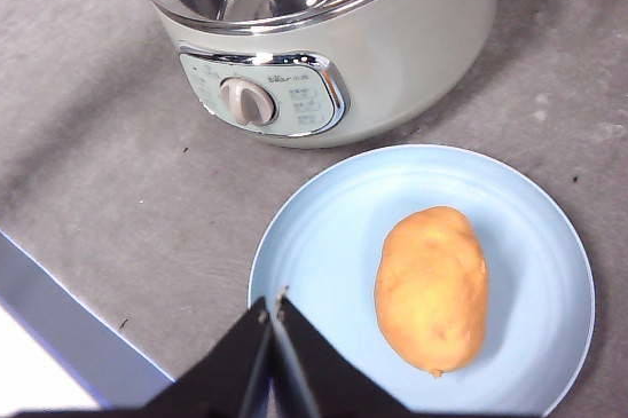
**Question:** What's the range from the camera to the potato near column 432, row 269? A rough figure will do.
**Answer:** Maybe 0.27m.

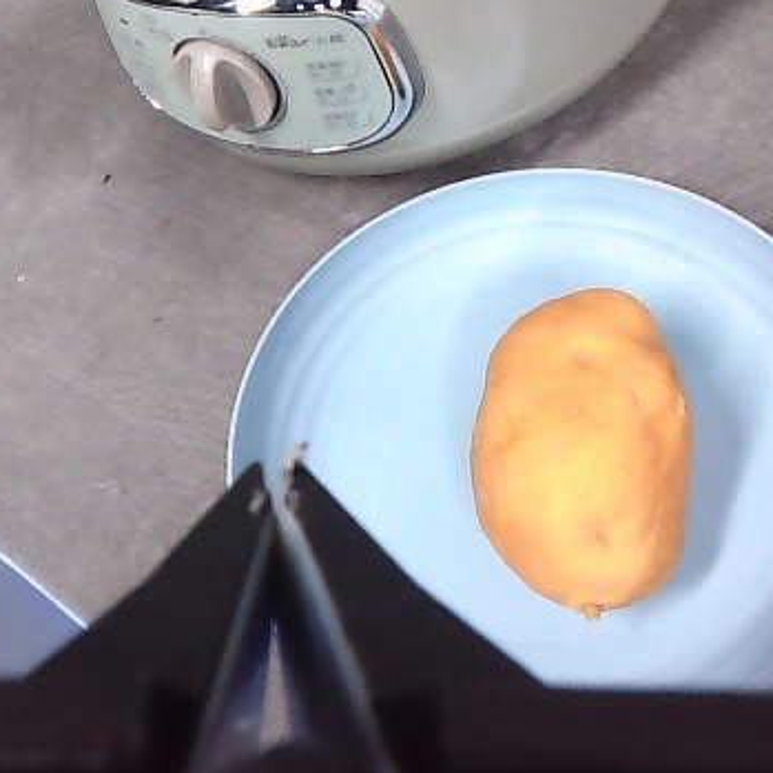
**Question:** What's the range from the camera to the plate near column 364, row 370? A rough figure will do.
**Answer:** Maybe 0.36m.

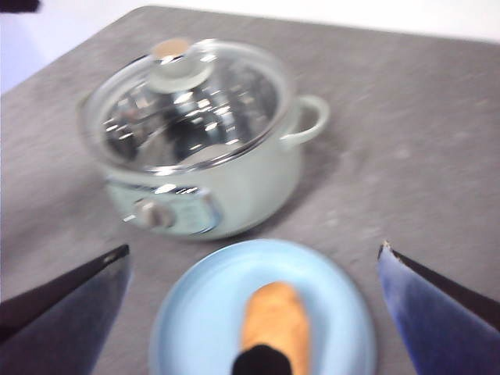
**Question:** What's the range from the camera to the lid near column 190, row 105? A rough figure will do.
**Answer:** Maybe 0.49m.

